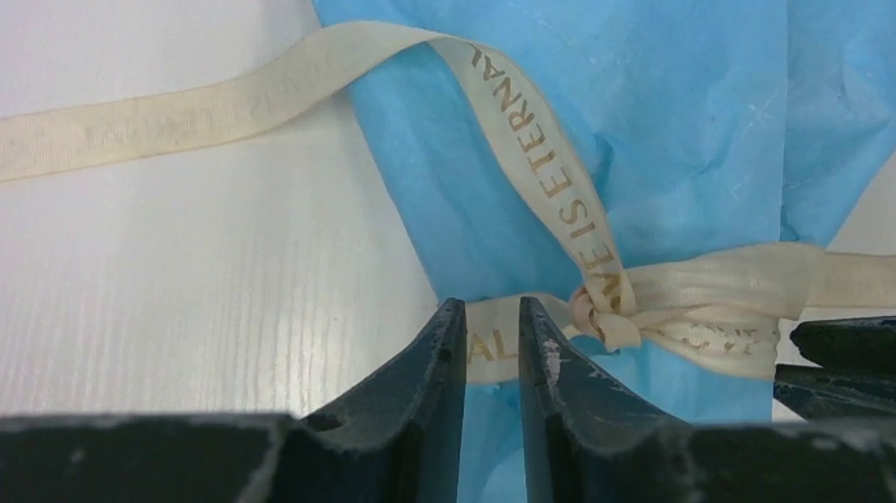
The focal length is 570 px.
Current distance from fingertips to the cream ribbon?
(a) 6 centimeters (b) 4 centimeters
Answer: a
